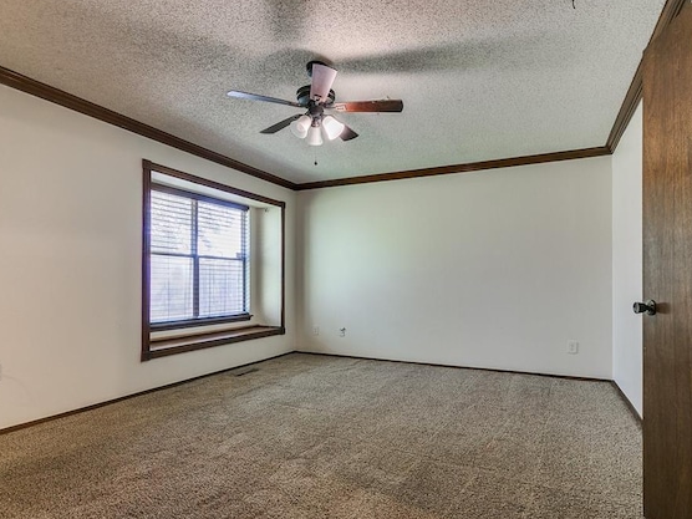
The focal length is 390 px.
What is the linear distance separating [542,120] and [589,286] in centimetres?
179

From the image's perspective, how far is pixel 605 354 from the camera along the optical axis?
3.83 m

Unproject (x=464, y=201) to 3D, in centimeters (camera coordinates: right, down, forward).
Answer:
(137, -67, 450)

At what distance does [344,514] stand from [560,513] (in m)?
0.93

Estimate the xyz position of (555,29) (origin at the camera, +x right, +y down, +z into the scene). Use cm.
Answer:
(111, -121, 207)

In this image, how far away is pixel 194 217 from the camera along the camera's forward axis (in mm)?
4547

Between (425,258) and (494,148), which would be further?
(425,258)

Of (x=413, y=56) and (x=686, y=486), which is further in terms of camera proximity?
(x=413, y=56)

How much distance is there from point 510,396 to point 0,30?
4.25 metres

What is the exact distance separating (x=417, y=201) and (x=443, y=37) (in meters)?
2.67

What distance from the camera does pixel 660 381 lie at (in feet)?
5.04

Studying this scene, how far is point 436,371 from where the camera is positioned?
4.26 m

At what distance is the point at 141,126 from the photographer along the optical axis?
341 centimetres

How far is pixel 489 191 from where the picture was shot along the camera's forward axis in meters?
4.38

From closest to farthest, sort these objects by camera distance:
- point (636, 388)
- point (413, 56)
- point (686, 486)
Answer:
point (686, 486)
point (413, 56)
point (636, 388)

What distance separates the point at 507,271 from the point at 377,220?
1663mm

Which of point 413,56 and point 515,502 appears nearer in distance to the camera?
point 515,502

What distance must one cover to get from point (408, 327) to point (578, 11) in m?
3.50

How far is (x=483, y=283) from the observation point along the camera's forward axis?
4.36m

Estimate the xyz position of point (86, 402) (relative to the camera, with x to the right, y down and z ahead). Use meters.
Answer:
(-1.98, 1.09, 2.99)

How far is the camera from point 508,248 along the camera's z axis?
14.0 feet

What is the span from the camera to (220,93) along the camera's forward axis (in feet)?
9.35

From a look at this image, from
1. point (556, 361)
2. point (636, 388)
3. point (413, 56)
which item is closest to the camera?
point (413, 56)
